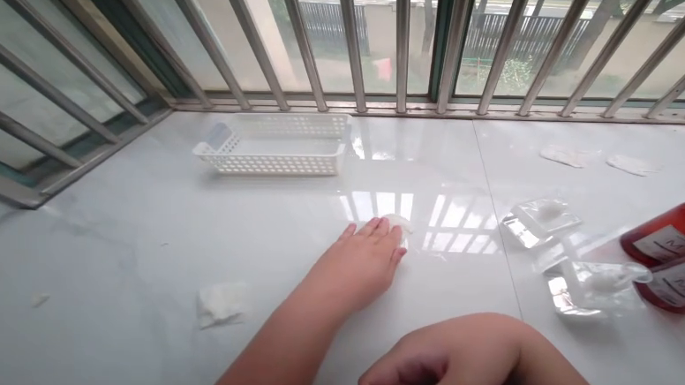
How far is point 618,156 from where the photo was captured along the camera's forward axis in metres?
0.457

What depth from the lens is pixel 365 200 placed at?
3.552ft

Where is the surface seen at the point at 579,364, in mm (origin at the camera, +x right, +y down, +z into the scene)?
(264, 254, 271)

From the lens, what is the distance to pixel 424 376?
222 mm

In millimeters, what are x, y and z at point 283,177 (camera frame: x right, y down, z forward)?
(-105, -40, 548)

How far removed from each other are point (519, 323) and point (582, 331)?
14.3 centimetres

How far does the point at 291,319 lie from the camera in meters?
0.272

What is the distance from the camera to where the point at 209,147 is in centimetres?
55.8

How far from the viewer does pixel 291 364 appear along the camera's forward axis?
0.259m

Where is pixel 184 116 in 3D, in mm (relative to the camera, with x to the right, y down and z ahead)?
(-386, -255, 769)

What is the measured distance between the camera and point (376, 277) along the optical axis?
302 mm

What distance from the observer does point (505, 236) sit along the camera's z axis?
38.6 centimetres

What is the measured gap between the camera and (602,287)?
10.30 inches
